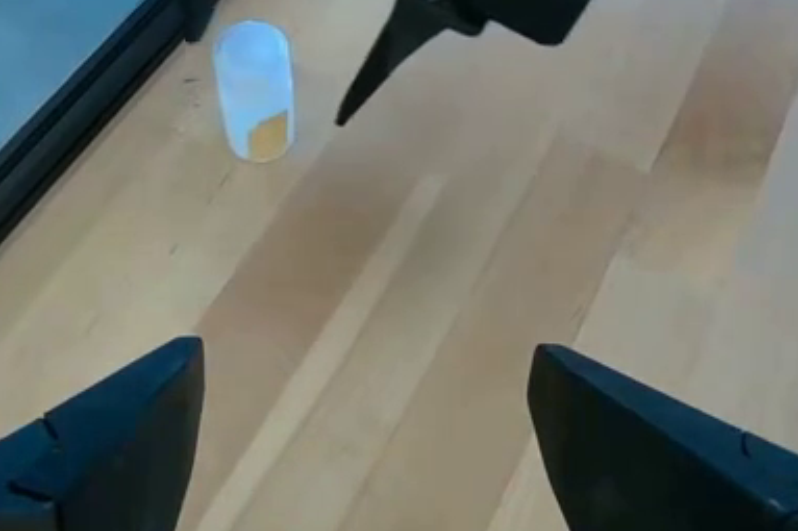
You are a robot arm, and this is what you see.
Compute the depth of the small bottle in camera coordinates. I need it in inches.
10.8

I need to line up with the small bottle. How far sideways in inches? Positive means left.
+1.3

